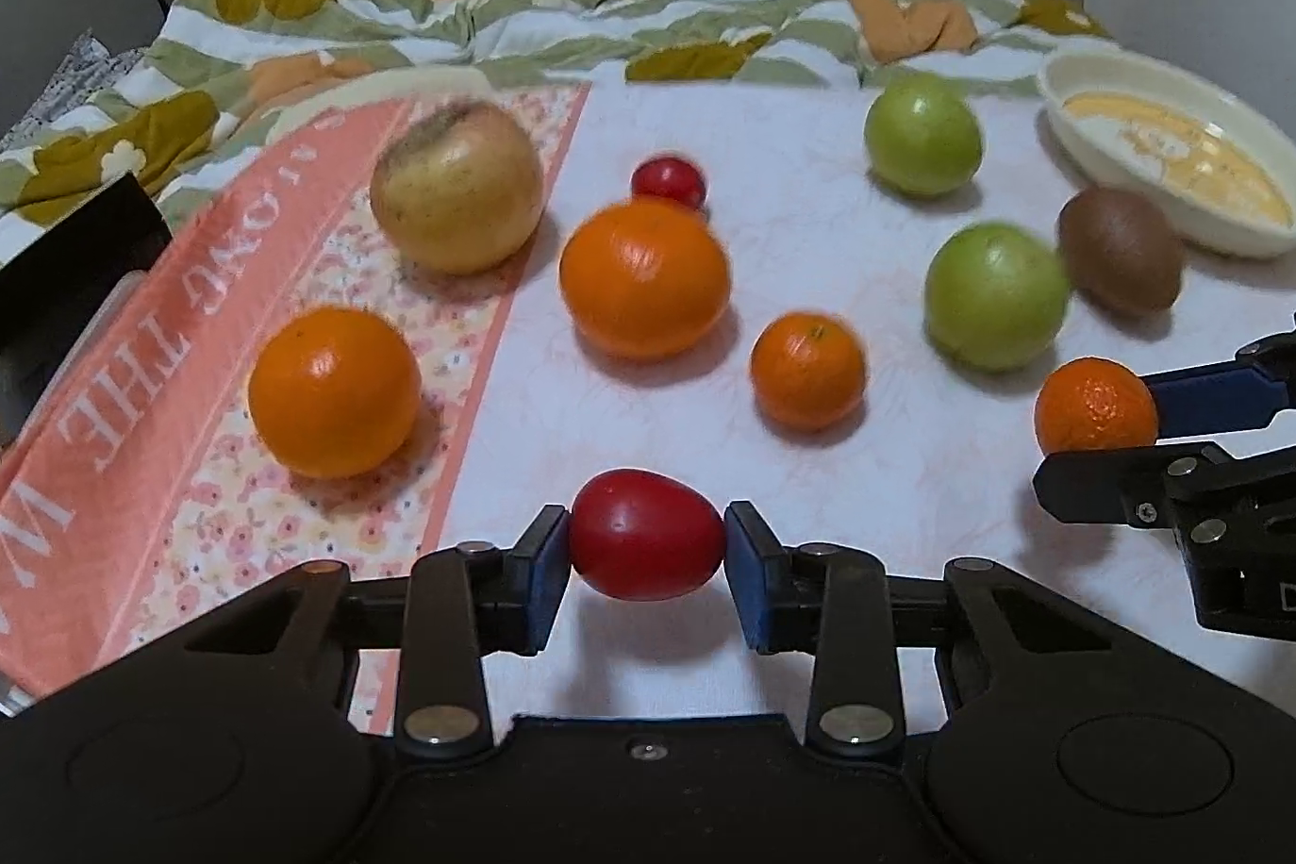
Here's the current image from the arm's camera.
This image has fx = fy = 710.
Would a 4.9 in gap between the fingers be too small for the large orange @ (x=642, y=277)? No.
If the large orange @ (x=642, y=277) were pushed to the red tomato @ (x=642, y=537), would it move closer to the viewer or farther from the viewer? closer
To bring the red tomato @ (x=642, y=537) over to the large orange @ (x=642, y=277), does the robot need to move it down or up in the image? up
